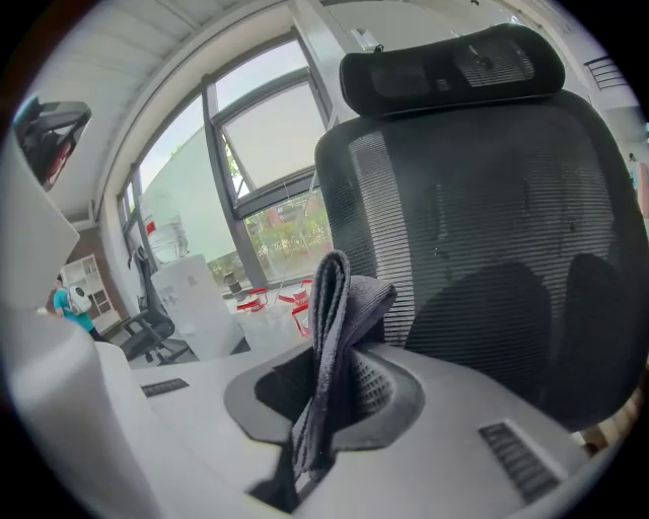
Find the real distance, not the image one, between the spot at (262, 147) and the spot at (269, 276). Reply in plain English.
109.1 centimeters or so.

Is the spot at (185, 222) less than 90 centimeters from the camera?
no

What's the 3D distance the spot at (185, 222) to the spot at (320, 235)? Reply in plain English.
My estimate is 145.1 centimeters.

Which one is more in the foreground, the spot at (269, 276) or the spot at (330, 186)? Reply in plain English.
That's the spot at (330, 186).

